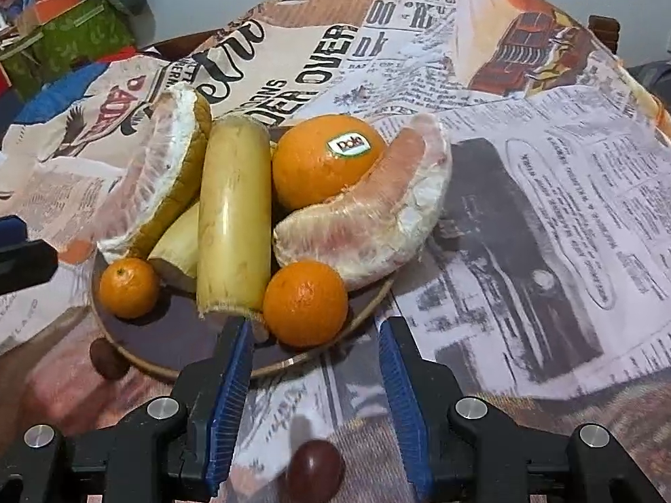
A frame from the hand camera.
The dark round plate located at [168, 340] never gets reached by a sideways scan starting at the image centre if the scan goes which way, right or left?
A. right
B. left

A

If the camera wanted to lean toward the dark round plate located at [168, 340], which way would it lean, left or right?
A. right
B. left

B

